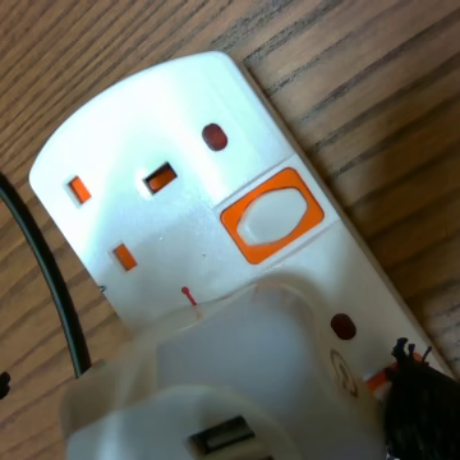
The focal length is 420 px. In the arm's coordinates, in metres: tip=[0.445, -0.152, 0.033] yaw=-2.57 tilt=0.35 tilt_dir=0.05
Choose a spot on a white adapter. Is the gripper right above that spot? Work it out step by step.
White adapter: at (187, 198)
Where the gripper would land: (192, 380)
Offset right in the image ≈ -0.008 m
Offset up in the image ≈ 0.038 m
Image right, in the arm's axes = (cos(yaw), sin(yaw)) = (cos(-2.57), sin(-2.57)) = (-0.841, -0.541)
Image up, in the arm's axes = (-sin(yaw), cos(yaw)) = (0.541, -0.841)
Move = offset right × image right + offset up × image up = -0.008 × (-0.841, -0.541) + 0.038 × (0.541, -0.841) = (0.027, -0.028) m
Goal = tip + move = (0.445, -0.152) + (0.027, -0.028) = (0.472, -0.180) m
Distance to move = √(0.027² + (-0.028)²) = 0.039 m
Lined up (within 0.02 m)? 0.039 ≥ 0.02, so no
